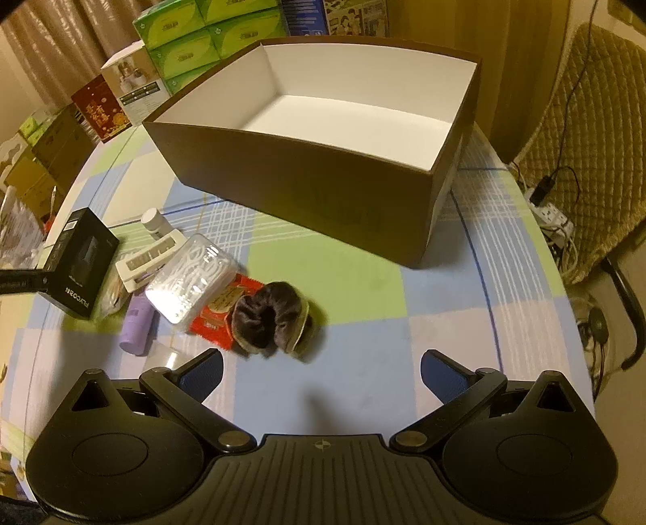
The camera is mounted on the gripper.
Pixel (x=428, y=301) appears at a camera distance of 24.6 cm.
From the viewpoint of this photo, pixel (x=159, y=269) is 27.6 cm away.
Along the camera's viewing axis, pixel (x=105, y=261) is 32.8 cm out.
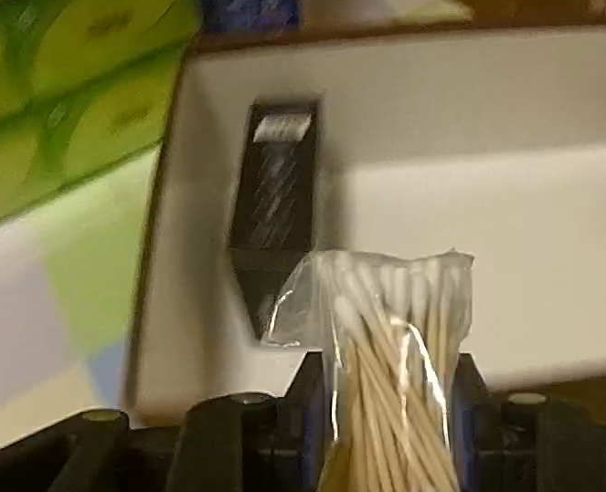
Pixel (x=365, y=192) appears at a camera distance of 45.6 cm.
From the viewpoint of this photo, pixel (x=63, y=372) is 38.6 cm away.
Along the camera's viewing axis, pixel (x=65, y=44) is 41.2 cm out.
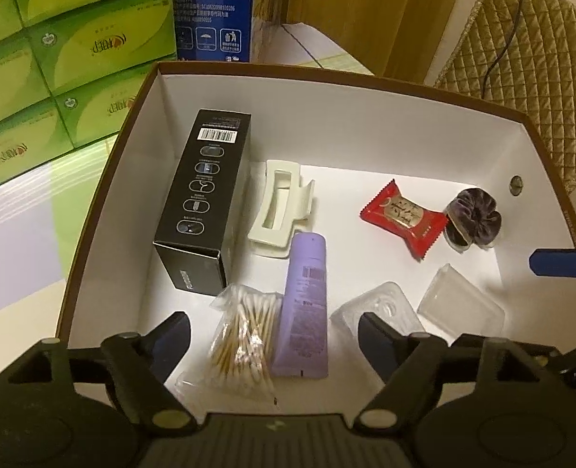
Pixel (x=272, y=126) appears at a camera distance of 30.0 cm.
From the viewpoint of this photo, pixel (x=85, y=162) is 32.7 cm away.
Along the camera's viewing axis, pixel (x=427, y=344) is 9.5 cm out.
